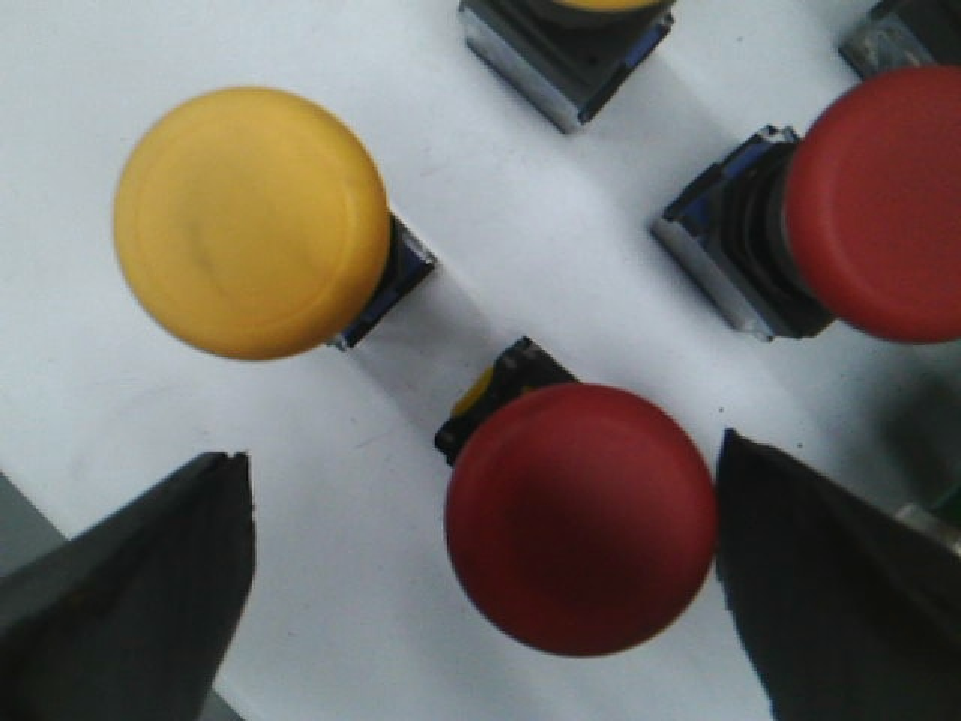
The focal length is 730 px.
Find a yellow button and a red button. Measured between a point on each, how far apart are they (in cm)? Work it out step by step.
Yellow button: pixel (251, 217), depth: about 10.0 cm
Red button: pixel (581, 511), depth: about 10.1 cm
Difference across the image: about 6.0 cm
Depth difference = 10.1 - 10.0 = 0.1 cm
Total distance = sqrt(difference across the image^2 + depth difference^2) = sqrt(6.0^2 + 0.1^2) = 6.0 cm
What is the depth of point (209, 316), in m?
0.101
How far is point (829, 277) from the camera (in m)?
0.101
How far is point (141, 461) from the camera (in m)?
0.176
